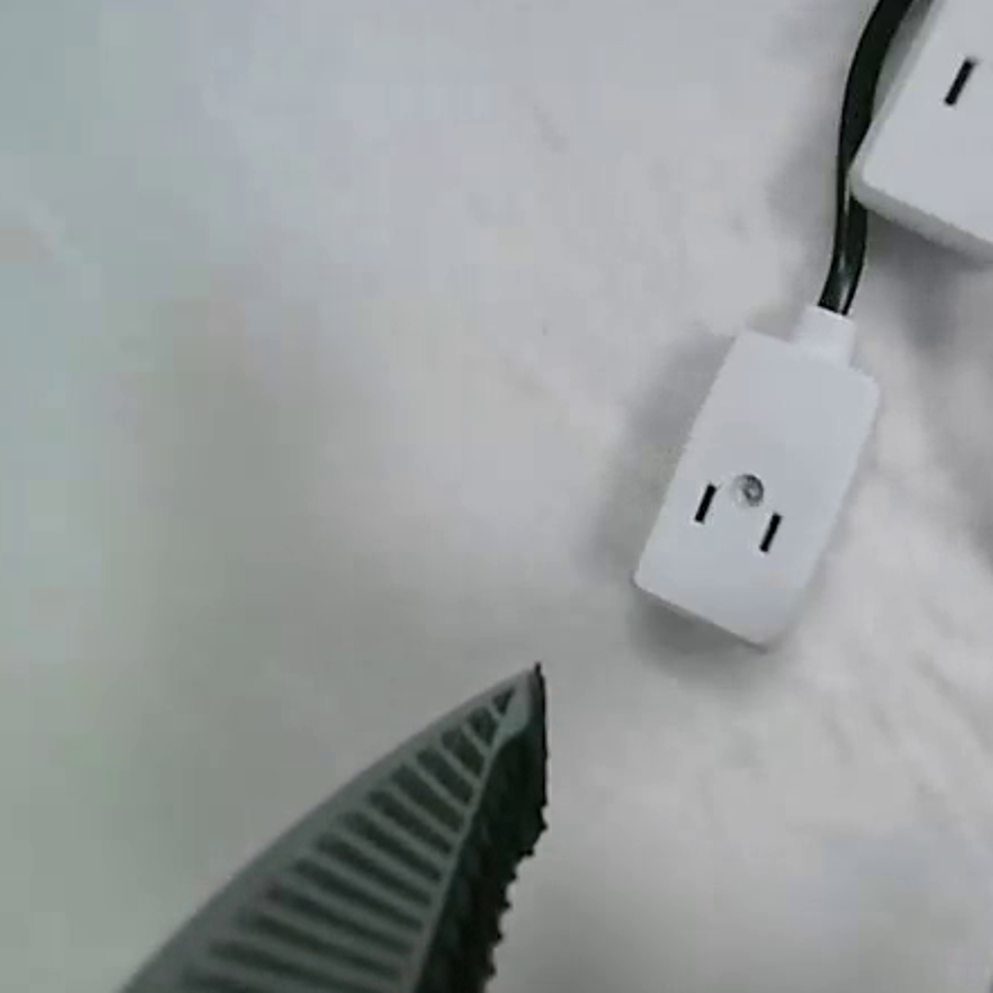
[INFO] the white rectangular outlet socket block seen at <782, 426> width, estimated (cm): 2.7
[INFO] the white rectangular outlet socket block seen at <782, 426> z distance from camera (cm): 16.7
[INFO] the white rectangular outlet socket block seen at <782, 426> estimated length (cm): 5.6
